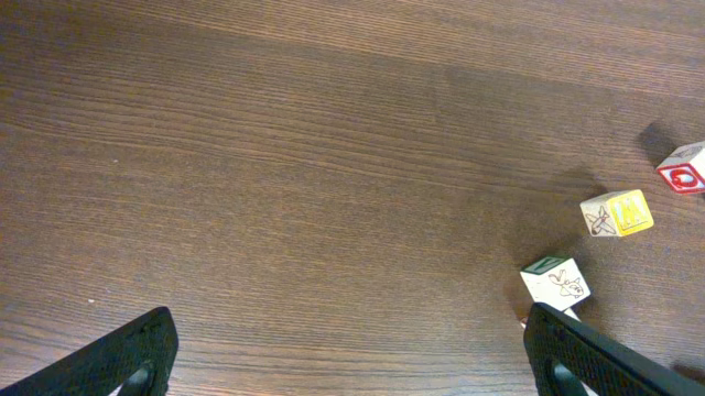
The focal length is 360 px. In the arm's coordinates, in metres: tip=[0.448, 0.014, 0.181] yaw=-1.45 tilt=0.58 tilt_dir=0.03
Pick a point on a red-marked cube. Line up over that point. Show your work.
Red-marked cube: pixel (681, 169)
Where the gripper would land: (338, 270)
Offset right in the picture ~ 0.279 m
Offset up in the picture ~ 0.082 m
Picture right, in the arm's axes = (cos(yaw), sin(yaw)) = (cos(-1.45), sin(-1.45)) = (0.121, -0.993)
Picture up, in the arm's axes = (-sin(yaw), cos(yaw)) = (0.993, 0.121)
Move = offset right * picture right + offset up * picture up = 0.279 * (0.121, -0.993) + 0.082 * (0.993, 0.121) = (0.115, -0.267) m
Target = tip + move = (0.448, 0.014) + (0.115, -0.267) = (0.563, -0.253) m
Length of the move = sqrt(0.115**2 + (-0.267)**2) = 0.291 m
Lined up already (within 0.02 m)? 0.291 >= 0.02, so no
